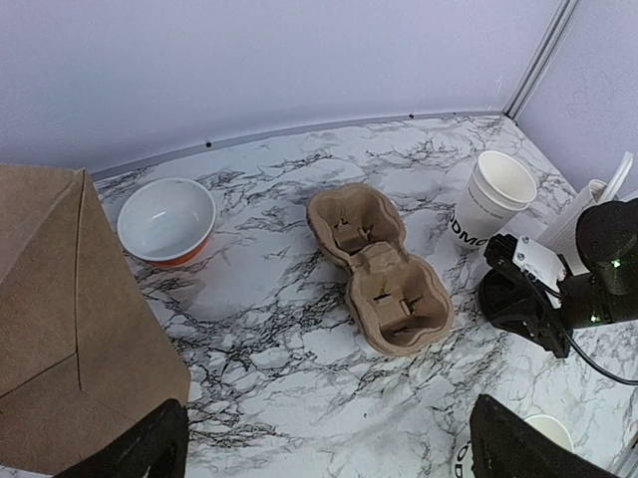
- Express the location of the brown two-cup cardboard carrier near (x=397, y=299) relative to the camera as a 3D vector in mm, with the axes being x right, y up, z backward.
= 83, -62, -380
